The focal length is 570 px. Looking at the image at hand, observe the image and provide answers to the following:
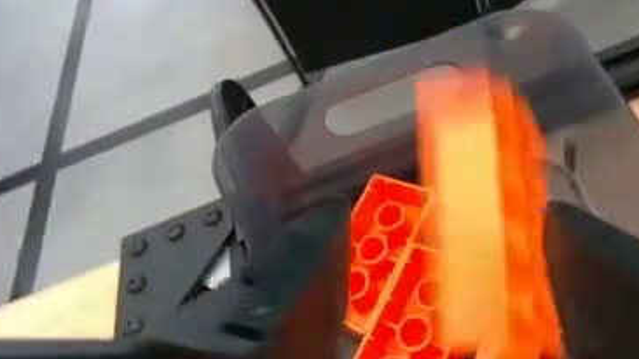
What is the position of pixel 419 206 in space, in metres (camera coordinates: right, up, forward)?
(0.042, -0.011, 0.235)

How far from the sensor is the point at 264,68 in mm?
1724

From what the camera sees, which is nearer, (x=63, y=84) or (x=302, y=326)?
(x=302, y=326)

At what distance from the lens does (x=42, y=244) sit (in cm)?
167.8

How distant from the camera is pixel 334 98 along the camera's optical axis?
0.23 metres

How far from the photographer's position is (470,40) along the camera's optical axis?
7.87 inches

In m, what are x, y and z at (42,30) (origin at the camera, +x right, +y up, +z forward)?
(-1.114, 0.613, 2.424)

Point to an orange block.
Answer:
(472, 236)

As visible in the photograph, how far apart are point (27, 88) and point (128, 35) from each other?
0.42 meters

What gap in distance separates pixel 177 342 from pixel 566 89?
0.17 meters

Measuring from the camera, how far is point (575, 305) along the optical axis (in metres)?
0.09

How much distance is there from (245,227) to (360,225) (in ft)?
0.16

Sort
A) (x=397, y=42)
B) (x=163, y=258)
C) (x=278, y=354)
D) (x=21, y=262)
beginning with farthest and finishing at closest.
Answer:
(x=21, y=262) > (x=397, y=42) > (x=163, y=258) > (x=278, y=354)

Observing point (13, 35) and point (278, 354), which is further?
point (13, 35)

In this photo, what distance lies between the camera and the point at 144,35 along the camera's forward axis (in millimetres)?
2101

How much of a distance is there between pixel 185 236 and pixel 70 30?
7.640 ft

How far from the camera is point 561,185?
0.652ft

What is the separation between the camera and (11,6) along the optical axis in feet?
8.72
